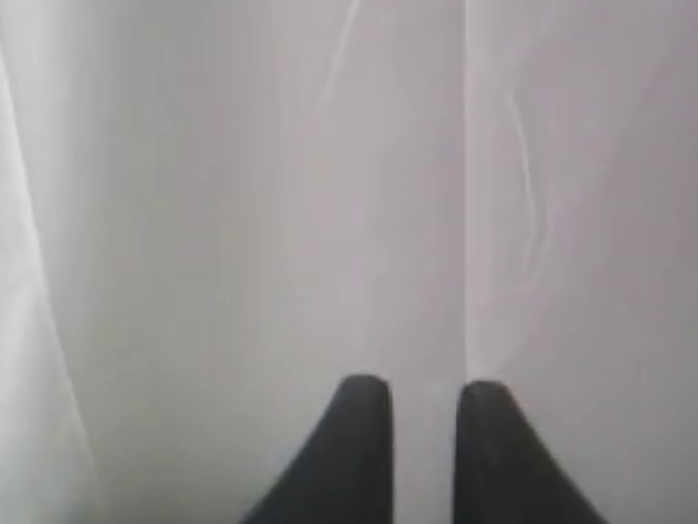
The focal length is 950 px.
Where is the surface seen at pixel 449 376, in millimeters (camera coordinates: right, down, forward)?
(59, 67, 563)

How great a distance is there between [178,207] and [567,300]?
22.4 cm

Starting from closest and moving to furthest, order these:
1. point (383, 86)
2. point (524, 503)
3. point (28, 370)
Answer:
point (524, 503)
point (383, 86)
point (28, 370)

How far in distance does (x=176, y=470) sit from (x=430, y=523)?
0.551 ft

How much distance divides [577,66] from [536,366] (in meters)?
0.183

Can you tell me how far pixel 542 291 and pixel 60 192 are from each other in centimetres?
28.1

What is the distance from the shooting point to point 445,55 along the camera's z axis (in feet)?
1.513

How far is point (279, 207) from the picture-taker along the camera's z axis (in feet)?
1.742

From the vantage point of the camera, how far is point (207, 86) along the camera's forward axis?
50.3 cm

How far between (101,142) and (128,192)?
0.032 metres

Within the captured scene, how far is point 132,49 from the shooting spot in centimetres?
50.3

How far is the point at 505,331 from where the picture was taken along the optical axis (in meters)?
0.540

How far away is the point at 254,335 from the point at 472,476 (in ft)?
1.596

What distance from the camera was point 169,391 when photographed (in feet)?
2.026

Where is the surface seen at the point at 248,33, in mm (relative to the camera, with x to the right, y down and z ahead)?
(-51, -116, 481)

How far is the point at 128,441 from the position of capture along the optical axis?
64.6cm

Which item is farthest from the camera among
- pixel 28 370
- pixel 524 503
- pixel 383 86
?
pixel 28 370

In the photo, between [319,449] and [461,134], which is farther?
[461,134]

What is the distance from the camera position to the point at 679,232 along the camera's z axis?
1.590 ft

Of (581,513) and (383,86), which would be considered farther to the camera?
(383,86)

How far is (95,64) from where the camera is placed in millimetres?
514

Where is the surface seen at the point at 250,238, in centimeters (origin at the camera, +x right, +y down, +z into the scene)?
(-5.5, -1.3, 54.5)
